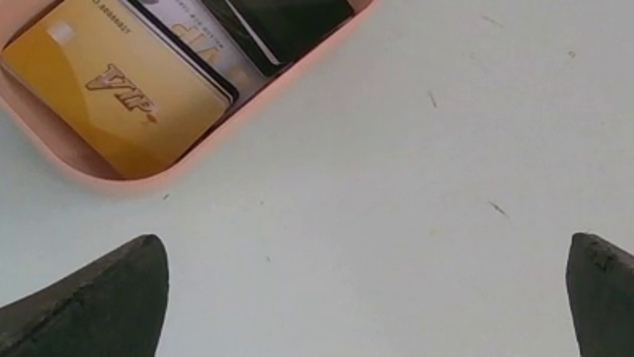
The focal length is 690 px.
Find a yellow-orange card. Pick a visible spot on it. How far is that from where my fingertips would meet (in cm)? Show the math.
Where the fingertips would meet: pixel (365, 247), depth: about 14.9 cm
Yellow-orange card: pixel (123, 83), depth: about 30.8 cm
Ahead = object depth - fingertip depth = 30.8 - 14.9 = 15.9 cm
Right of the fingertips: about -11.1 cm
Down from the fingertips: about -5.5 cm
Total distance = sqrt(ahead^2 + right^2 + down^2) = sqrt(15.9^2 + (-11.1)^2 + (-5.5)^2) = 20.2 cm
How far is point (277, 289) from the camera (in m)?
0.327
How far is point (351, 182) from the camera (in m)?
0.352
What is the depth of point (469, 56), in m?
0.393
